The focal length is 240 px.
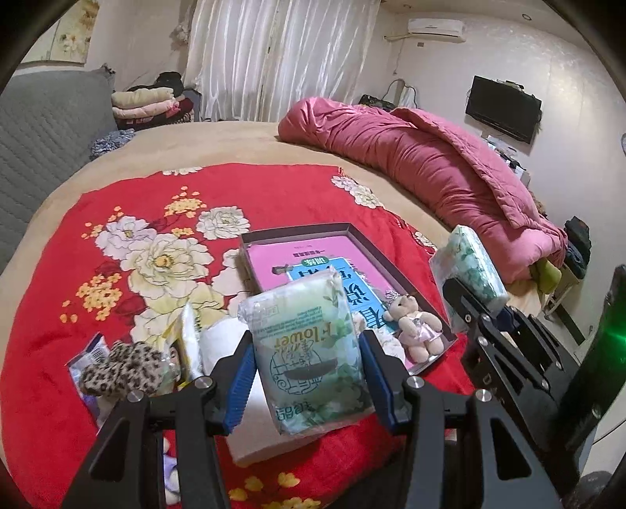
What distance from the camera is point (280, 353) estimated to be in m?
0.10

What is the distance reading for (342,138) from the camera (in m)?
0.93

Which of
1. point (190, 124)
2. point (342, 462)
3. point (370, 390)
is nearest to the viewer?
point (370, 390)

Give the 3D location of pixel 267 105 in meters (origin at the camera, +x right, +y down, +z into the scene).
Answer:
(-0.483, -1.894, 2.199)

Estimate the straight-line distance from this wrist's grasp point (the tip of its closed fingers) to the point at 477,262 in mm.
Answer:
126

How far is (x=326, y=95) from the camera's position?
240.5 centimetres

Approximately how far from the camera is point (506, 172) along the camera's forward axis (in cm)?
47.5

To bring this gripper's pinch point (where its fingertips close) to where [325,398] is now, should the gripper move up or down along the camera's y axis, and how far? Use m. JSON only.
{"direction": "down", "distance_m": 0.021}

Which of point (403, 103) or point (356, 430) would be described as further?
point (403, 103)

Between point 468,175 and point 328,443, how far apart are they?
751 mm

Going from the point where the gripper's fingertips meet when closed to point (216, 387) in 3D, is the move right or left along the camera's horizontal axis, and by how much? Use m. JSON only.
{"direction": "left", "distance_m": 0.034}

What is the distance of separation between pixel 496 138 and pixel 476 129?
0.829 ft

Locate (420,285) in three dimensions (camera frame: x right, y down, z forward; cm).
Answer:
(19.6, 2.1, 39.7)

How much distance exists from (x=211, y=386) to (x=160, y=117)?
1.92 meters

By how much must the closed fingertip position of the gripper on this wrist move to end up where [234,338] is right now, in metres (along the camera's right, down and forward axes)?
(-0.064, 0.020, 0.063)

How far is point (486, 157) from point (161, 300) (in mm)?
862

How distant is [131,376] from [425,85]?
3.33 m

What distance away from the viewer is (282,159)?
803 mm

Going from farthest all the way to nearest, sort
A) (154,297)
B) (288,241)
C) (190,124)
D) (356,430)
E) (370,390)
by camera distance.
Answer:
(190,124) > (288,241) > (154,297) > (356,430) > (370,390)

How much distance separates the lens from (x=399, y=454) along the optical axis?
0.619ft

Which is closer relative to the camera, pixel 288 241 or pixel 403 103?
pixel 288 241

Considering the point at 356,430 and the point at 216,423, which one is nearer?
the point at 216,423

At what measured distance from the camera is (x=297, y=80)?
2.13 m

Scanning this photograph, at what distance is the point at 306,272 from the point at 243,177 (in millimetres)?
376

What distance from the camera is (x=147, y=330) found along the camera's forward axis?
241 millimetres

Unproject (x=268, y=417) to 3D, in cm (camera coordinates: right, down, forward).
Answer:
(-2.9, 10.2, 14.6)

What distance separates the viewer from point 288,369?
10.1 cm
